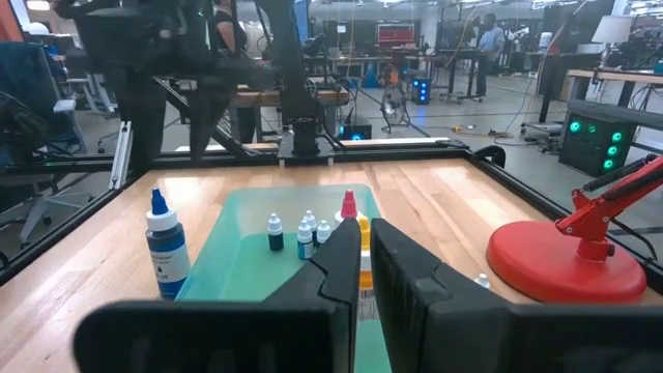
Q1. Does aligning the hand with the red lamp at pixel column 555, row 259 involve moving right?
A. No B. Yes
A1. B

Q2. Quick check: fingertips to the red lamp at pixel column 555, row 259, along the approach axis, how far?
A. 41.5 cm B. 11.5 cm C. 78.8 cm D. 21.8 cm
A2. D

